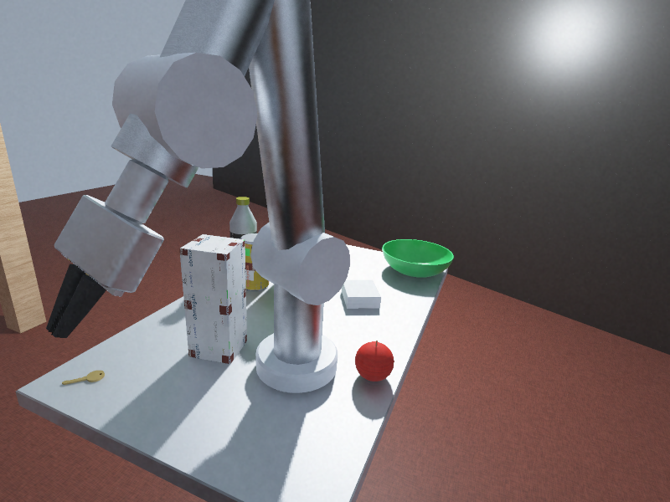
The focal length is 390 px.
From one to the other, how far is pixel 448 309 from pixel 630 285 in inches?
42.05

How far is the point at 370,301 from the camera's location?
34.11 inches

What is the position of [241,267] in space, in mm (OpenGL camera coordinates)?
(-156, -27, -659)

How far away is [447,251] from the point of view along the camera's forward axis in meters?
1.09

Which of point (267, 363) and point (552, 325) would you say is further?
point (552, 325)

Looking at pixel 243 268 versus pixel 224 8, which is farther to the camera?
pixel 243 268

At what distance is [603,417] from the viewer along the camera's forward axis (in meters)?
1.80

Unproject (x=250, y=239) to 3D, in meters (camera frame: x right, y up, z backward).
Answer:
(-0.189, 0.025, -0.885)

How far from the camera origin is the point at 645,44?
209.1 centimetres

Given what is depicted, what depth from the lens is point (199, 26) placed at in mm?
371

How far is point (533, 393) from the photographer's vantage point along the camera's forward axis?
1.92 m

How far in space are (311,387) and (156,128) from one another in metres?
0.43

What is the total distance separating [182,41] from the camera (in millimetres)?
373

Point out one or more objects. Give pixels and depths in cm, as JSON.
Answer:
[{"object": "key", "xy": [89, 377], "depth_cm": 60.8}, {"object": "box", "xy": [214, 297], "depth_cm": 62.3}, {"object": "bowl", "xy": [417, 256], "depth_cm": 114.4}]

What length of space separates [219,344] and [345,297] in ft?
1.05

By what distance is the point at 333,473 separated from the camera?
19.05 inches

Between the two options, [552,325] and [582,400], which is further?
[552,325]

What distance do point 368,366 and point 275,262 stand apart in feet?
0.73
